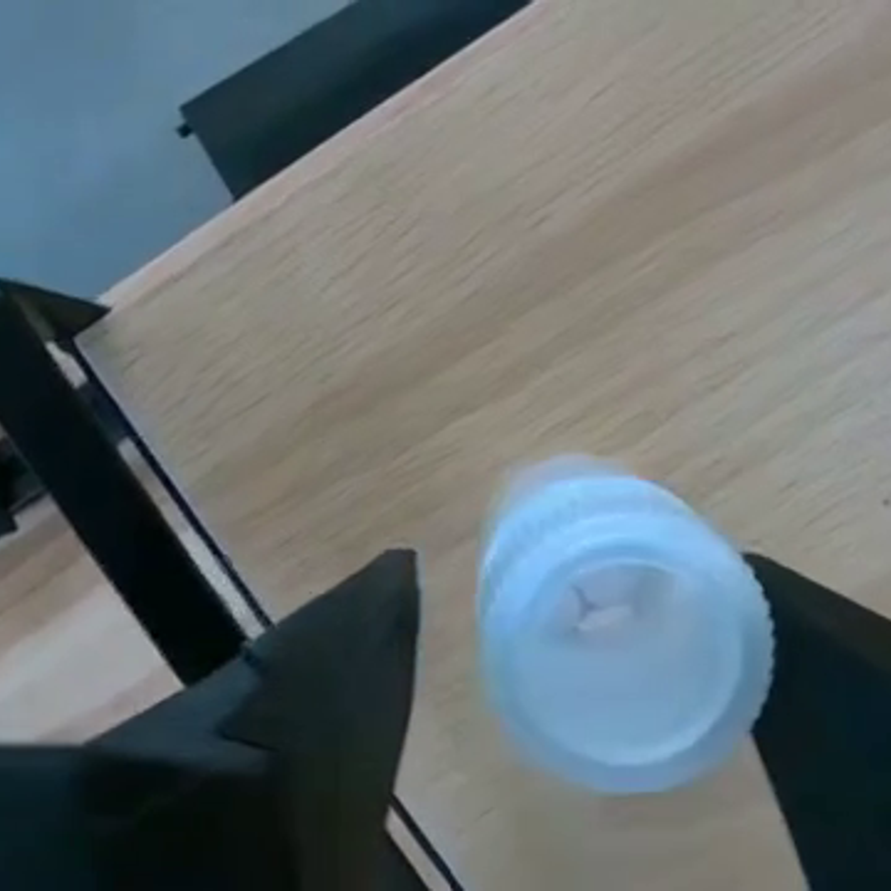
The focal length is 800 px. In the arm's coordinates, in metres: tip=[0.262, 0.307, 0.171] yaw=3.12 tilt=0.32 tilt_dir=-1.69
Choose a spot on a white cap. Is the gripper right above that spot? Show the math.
White cap: at (622, 607)
Spot straight below the gripper: (588, 591)
Error right in the picture ≈ 0.000 m
Error up in the picture ≈ 0.004 m
Picture right, in the arm's axes = (cos(yaw), sin(yaw)) = (cos(3.12), sin(3.12)) = (-1.000, 0.022)
Picture up, in the arm's axes = (-sin(yaw), cos(yaw)) = (-0.022, -1.000)
Move = error right · picture right + error up · picture up = 0.000 · (-1.000, 0.022) + 0.004 · (-0.022, -1.000) = (0.000, -0.004) m
New position = tip + move = (0.262, 0.307) + (0.000, -0.004) = (0.262, 0.303) m
Distance to move = √(0.000² + (-0.004)²) = 0.004 m
Lined up (within 0.02 m)? 0.004 < 0.02, so yes
